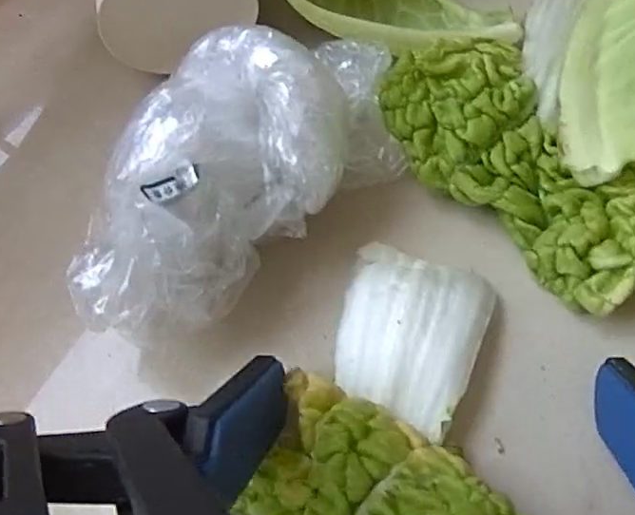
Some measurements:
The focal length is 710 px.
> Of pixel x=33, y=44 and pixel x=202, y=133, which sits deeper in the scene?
pixel x=33, y=44
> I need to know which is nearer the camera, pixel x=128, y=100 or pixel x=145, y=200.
pixel x=145, y=200
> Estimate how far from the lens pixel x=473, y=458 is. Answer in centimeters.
15.6 cm
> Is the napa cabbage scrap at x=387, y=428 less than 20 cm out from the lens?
yes
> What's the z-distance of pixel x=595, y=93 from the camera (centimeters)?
16.7 cm
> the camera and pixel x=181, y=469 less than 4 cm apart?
no
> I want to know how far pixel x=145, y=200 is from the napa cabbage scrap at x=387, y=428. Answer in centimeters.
7.2 cm
